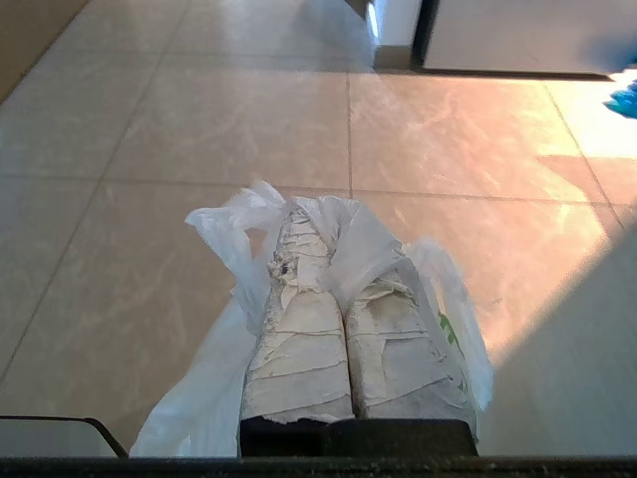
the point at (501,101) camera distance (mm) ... 1328
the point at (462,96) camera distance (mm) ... 1335
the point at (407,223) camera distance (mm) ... 997
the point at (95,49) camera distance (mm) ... 1434
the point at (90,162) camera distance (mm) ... 1074
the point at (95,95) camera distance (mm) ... 1264
